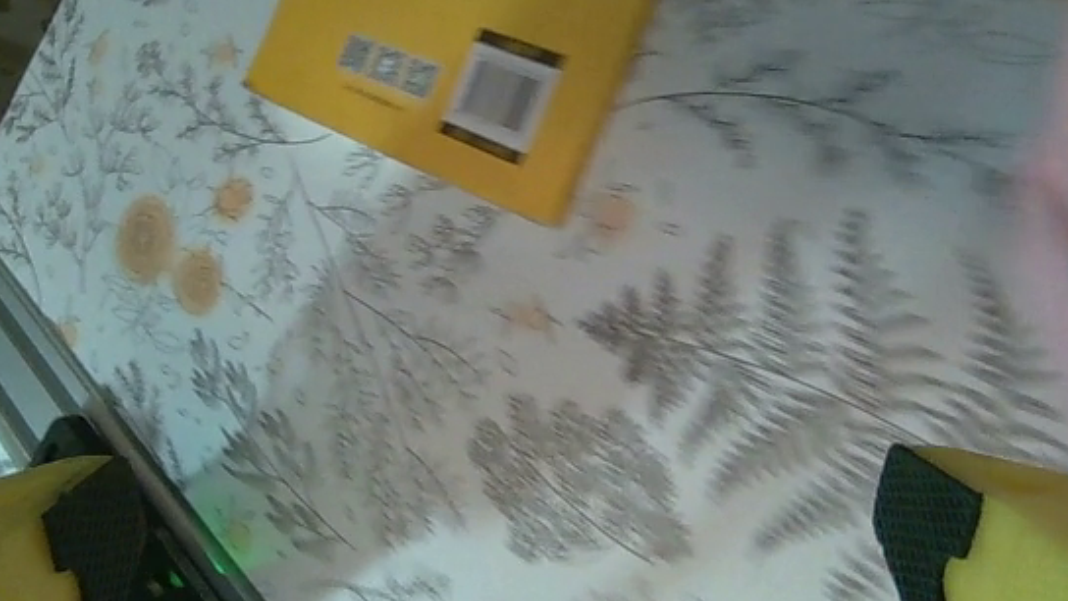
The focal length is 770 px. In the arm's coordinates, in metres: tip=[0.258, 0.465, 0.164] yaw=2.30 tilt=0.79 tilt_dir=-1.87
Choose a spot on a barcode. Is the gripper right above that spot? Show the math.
Barcode: at (509, 89)
Going straight down, the gripper lands at: (740, 413)
Gap right in the picture ≈ -0.064 m
Gap up in the picture ≈ 0.104 m
Picture right, in the arm's axes = (cos(yaw), sin(yaw)) = (cos(2.30), sin(2.30)) = (-0.666, 0.746)
Picture up, in the arm's axes = (-sin(yaw), cos(yaw)) = (-0.746, -0.666)
Move = gap right × picture right + gap up × picture up = -0.064 × (-0.666, 0.746) + 0.104 × (-0.746, -0.666) = (-0.035, -0.117) m
Target = tip + move = (0.258, 0.465) + (-0.035, -0.117) = (0.223, 0.348) m
Distance to move = √((-0.035)² + (-0.117)²) = 0.122 m
Lined up (within 0.02 m)? 0.122 ≥ 0.02, so no
